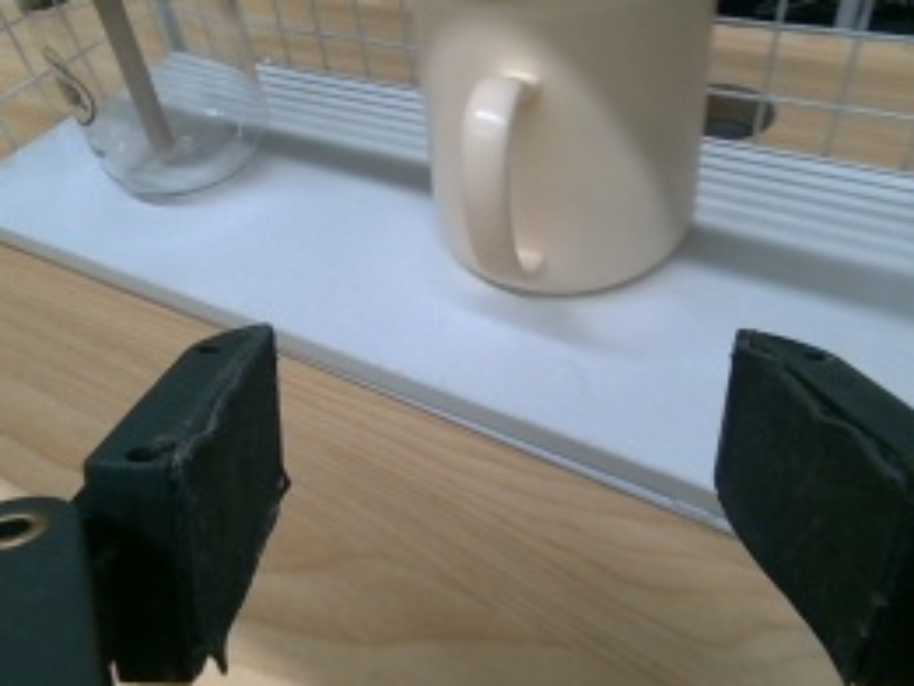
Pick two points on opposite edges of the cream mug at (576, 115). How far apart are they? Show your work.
True size ≈ 7.6 cm
Opposite edges: (428, 115), (702, 115)
Apparent size = 702 − 428 = 274 px
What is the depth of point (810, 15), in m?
1.654
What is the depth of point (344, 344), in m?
0.237
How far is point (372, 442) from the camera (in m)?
0.229
